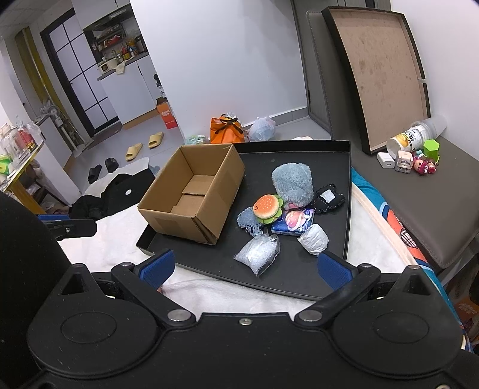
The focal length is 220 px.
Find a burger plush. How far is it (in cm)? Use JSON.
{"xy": [267, 207], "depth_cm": 39.6}
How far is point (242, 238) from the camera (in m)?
0.43
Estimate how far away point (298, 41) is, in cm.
118.3
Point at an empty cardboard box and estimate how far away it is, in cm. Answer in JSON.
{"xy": [192, 197], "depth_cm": 53.6}
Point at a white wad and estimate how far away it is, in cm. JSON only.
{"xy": [314, 239], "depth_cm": 34.5}
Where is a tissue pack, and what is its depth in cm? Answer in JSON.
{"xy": [295, 224], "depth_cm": 39.0}
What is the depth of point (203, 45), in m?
1.08
